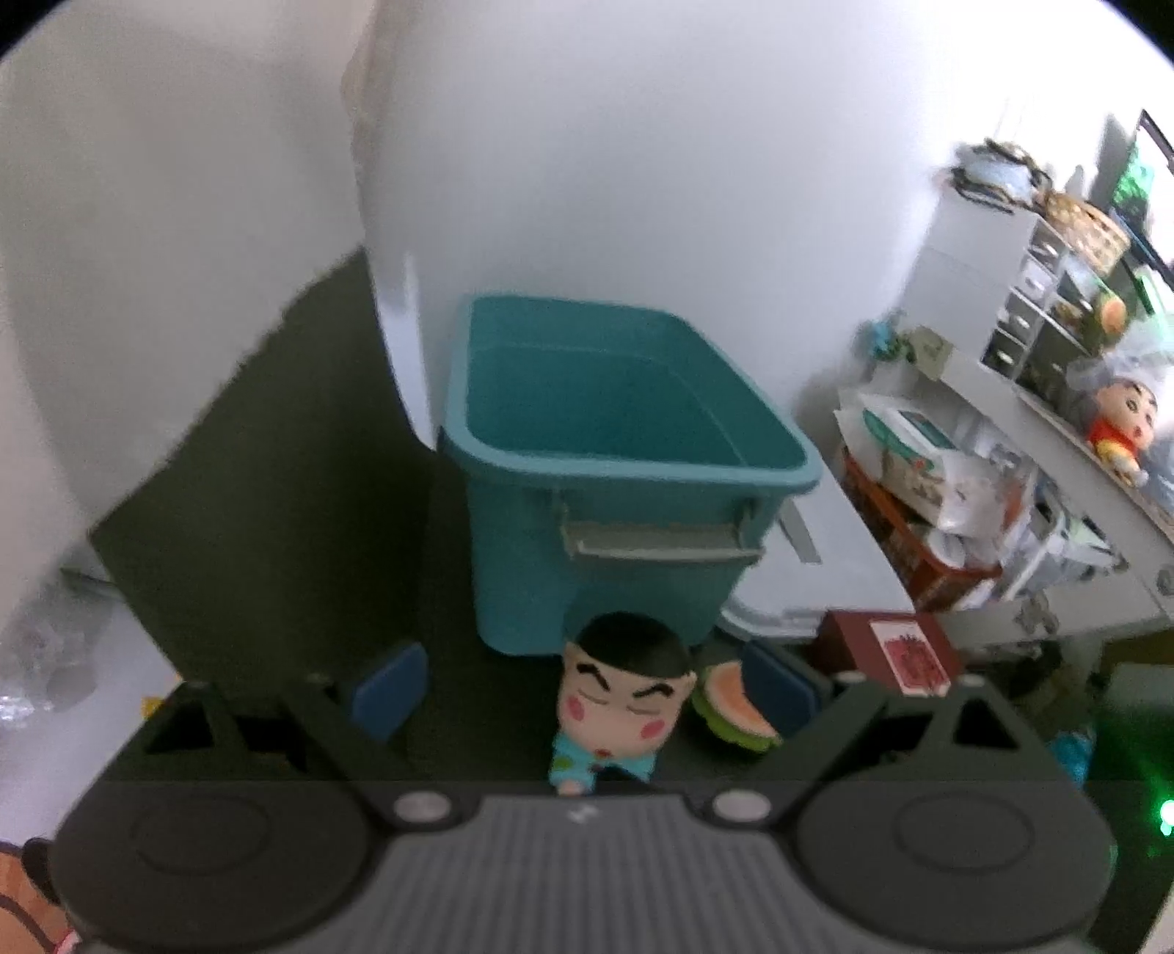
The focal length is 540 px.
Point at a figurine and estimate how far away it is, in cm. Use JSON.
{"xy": [629, 677], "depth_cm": 21.8}
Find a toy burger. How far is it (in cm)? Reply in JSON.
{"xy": [719, 697], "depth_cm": 27.8}
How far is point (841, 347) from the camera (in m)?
0.57
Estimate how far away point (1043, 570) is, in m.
0.60
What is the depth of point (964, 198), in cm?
40.4
